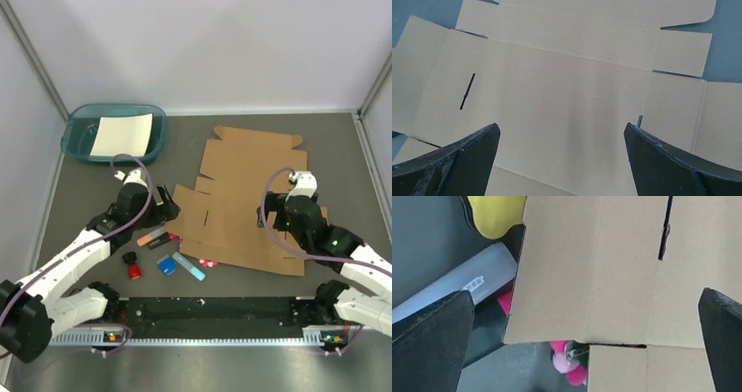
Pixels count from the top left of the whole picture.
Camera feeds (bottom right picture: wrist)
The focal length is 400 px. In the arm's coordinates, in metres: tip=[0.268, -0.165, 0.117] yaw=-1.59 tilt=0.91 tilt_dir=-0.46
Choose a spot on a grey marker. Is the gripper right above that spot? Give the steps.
Grey marker: at (476, 275)
Spot straight below the gripper: (524, 276)
Error right in the picture ≈ -0.020 m
Error up in the picture ≈ 0.000 m
Picture right, in the arm's axes = (cos(yaw), sin(yaw)) = (cos(-1.59), sin(-1.59)) = (-0.019, -1.000)
Picture up, in the arm's axes = (-sin(yaw), cos(yaw)) = (1.000, -0.019)
Move = error right * picture right + error up * picture up = -0.020 * (-0.019, -1.000) + 0.000 * (1.000, -0.019) = (0.000, 0.020) m
Goal = tip + move = (0.268, -0.165) + (0.000, 0.020) = (0.268, -0.145) m
Distance to move = sqrt(0.000^2 + 0.020^2) = 0.02000 m
Lined up (within 0.02 m)? 0.02000 >= 0.02, so no
